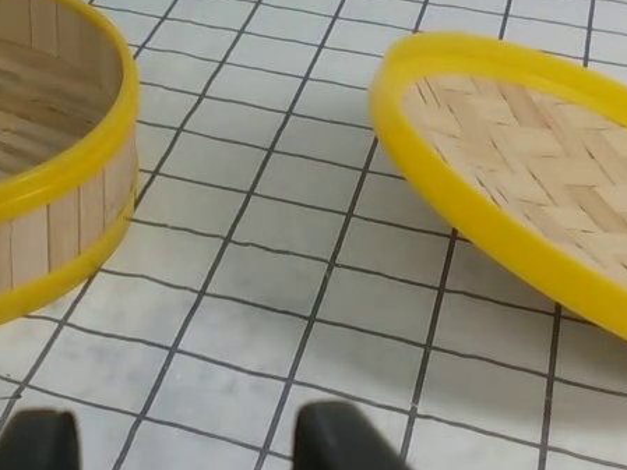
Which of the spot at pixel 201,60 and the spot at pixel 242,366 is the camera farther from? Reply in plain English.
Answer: Of the two, the spot at pixel 201,60 and the spot at pixel 242,366, the farther is the spot at pixel 201,60.
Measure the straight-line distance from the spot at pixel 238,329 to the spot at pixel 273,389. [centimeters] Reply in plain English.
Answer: distance from the spot at pixel 238,329 to the spot at pixel 273,389 is roughly 3.8 cm
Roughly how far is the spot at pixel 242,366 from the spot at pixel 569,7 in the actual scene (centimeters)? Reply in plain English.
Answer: Taking depth into account, the spot at pixel 242,366 and the spot at pixel 569,7 are 39.6 cm apart.
